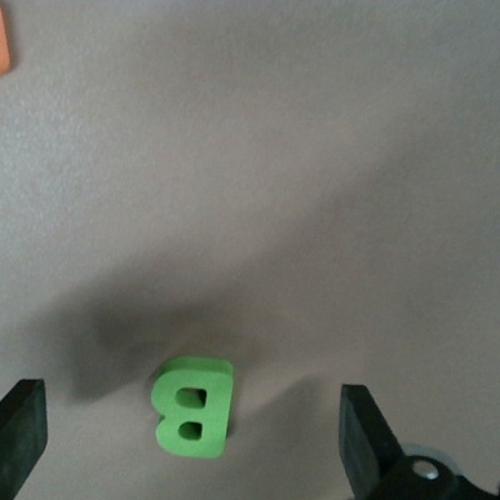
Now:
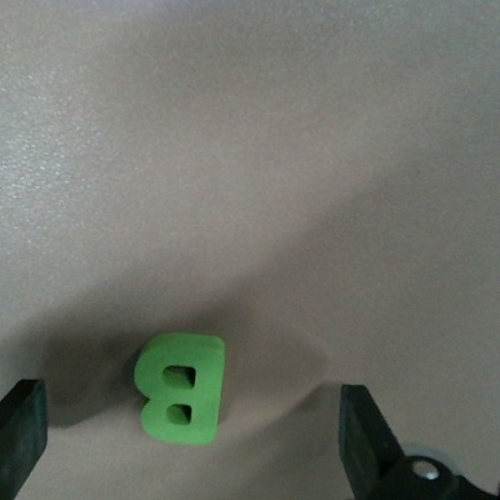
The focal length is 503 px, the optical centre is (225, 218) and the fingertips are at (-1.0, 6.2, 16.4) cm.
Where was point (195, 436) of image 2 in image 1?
[205, 450]
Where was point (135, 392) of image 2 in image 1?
[151, 408]
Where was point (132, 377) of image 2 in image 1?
[149, 397]
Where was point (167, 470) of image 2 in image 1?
[179, 479]
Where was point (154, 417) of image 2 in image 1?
[168, 433]
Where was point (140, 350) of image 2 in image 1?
[156, 373]
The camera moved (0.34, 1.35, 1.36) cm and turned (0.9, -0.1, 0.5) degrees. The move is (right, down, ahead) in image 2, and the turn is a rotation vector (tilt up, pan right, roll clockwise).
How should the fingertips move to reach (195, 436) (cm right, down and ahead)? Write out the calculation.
Match in image 1: (205, 450)
Lens distortion: small
With the camera's turn undone = (205, 450) rotated by (-0.9, 0.1, -0.5) degrees = (208, 460)
Disparity in y = 460 − 436 = 24 px
Pixels from centre = 460 − 218 = 242 px
Depth = (focal length × move down − pixels from centre × move ahead) ÷ disparity = (503 × 1.35 − 242 × 1.36) ÷ 24 = (679.05 − 329.12) ÷ 24 = 349.93 ÷ 24 = 14.6 cm
Right of the camera = (x − centre x) × depth ÷ focal length = (195 − 225) × 14.6 ÷ 503 = -0.9 cm
Down from the camera = (y − centre y) × depth ÷ focal length = (436 − 218) × 14.6 ÷ 503 = 6.3 cm
Offset = (right, down, depth) − fingertips = (-0.9, 6.3, 14.6) − (-1.0, 6.2, 16.4) = (0.1, 0.1, -1.8) cm
Between the fingers? yes
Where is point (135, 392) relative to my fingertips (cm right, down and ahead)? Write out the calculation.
Match in image 1: (151, 408)
Lens distortion: small
With the camera's turn undone = (151, 408) rotated by (-0.9, 0.1, -0.5) degrees = (153, 418)
Disparity in y = 418 − 392 = 26 px
Pixels from centre = 418 − 218 = 200 px
Depth = (focal length × move down − pixels from centre × move ahead) ÷ disparity = (503 × 1.35 − 200 × 1.36) ÷ 26 = (679.05 − 272) ÷ 26 = 407.05 ÷ 26 = 15.7 cm
Right of the camera = (x − centre x) × depth ÷ focal length = (135 − 225) × 15.7 ÷ 503 = -2.8 cm
Down from the camera = (y − centre y) × depth ÷ focal length = (392 − 218) × 15.7 ÷ 503 = 5.4 cm
Offset = (right, down, depth) − fingertips = (-2.8, 5.4, 15.7) − (-1.0, 6.2, 16.4) = (-1.8, -0.8, -0.7) cm
Between the fingers? yes
